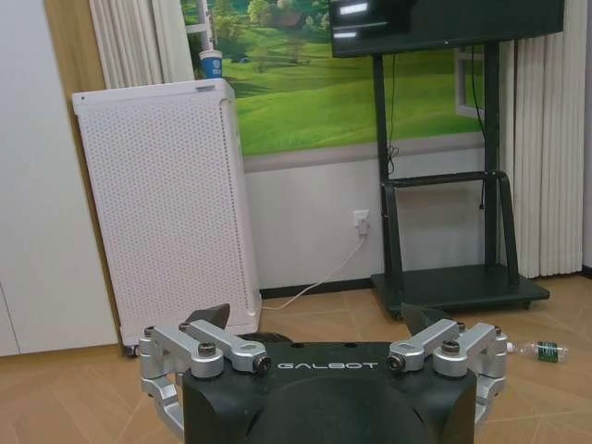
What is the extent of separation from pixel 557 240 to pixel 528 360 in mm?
841

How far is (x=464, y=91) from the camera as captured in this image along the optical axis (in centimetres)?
176.9

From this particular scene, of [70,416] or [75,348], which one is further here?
[75,348]

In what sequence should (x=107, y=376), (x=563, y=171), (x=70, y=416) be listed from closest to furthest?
(x=70, y=416) < (x=107, y=376) < (x=563, y=171)

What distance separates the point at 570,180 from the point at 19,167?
2.35 metres

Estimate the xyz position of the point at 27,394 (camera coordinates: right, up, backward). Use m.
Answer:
(-0.997, -0.620, -1.325)

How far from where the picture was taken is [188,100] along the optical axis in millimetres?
1293

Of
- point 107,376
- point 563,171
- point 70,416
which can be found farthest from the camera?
point 563,171

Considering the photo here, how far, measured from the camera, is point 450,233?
192.8cm

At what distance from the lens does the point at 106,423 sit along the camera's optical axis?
1139 millimetres

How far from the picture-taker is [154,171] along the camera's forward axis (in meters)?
1.34

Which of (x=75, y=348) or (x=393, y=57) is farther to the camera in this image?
(x=393, y=57)

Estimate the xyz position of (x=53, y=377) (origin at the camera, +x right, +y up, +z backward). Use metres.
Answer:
(-0.964, -0.598, -1.416)

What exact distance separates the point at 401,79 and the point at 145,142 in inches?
47.71

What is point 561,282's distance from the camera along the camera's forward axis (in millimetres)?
1784

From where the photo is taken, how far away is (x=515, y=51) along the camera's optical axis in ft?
5.38

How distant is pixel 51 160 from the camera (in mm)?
1311

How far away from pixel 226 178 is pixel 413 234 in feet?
3.52

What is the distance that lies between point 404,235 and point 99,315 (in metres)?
1.47

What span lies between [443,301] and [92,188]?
4.851 ft

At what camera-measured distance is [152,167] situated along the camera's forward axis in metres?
1.34

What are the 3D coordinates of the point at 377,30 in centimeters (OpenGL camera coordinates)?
(32.9, 80.5, -148.7)

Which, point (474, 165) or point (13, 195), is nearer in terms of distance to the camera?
point (13, 195)
